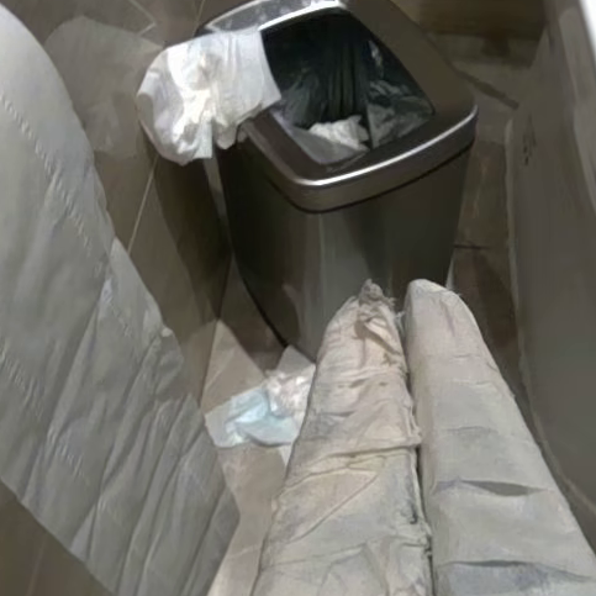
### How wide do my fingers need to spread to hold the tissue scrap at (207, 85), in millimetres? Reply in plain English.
It measures about 107 mm.

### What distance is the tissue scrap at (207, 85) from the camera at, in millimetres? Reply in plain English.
I'd estimate 647 mm.

